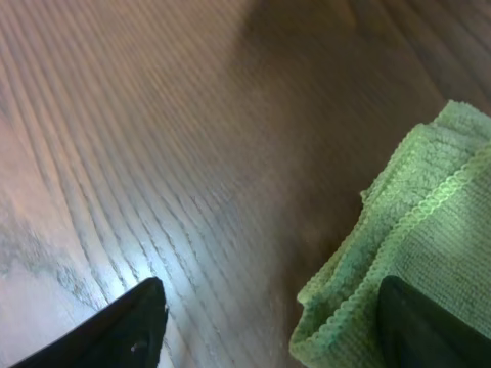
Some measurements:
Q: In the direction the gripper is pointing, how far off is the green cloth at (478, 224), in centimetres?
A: 1.8 centimeters
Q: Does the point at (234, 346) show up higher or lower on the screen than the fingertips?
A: lower
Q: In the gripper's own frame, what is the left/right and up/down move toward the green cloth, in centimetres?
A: right 6.7 centimeters, then up 1.6 centimeters
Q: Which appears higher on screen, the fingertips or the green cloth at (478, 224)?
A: the green cloth at (478, 224)
